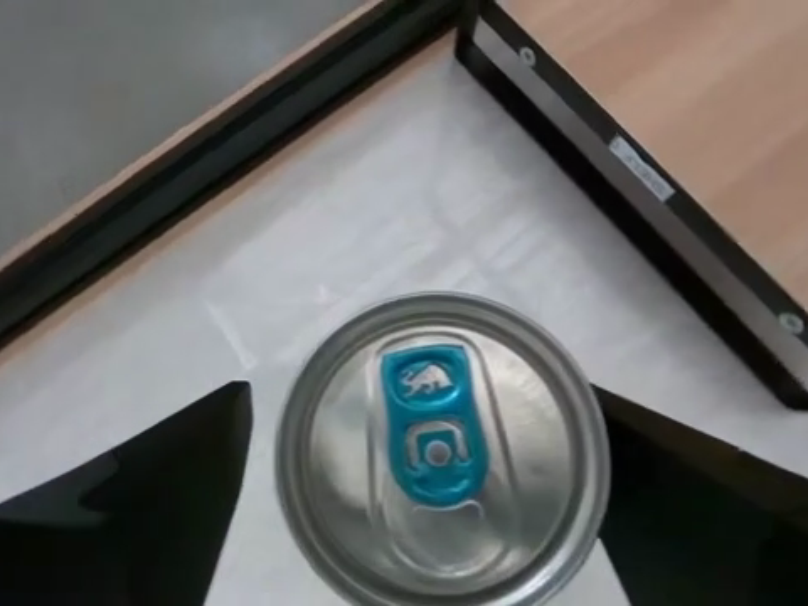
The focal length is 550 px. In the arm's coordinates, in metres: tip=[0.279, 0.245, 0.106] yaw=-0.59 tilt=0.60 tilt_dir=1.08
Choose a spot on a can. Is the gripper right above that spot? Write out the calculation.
Can: pixel (440, 445)
Where the gripper would land: (401, 403)
Gap right in the image ≈ 0.004 m
Gap up in the image ≈ -0.008 m
Image right, in the arm's axes = (cos(yaw), sin(yaw)) = (cos(-0.59), sin(-0.59)) = (0.831, -0.556)
Image up, in the arm's axes = (-sin(yaw), cos(yaw)) = (0.556, 0.831)
Move = gap right * image right + gap up * image up = 0.004 * (0.831, -0.556) + (-0.008) * (0.556, 0.831) = (-0.001, -0.009) m
Goal = tip + move = (0.279, 0.245) + (-0.001, -0.009) = (0.278, 0.236) m
Distance to move = sqrt((-0.001)^2 + (-0.009)^2) = 0.009 m
Lined up (within 0.02 m)? 0.009 < 0.02, so yes
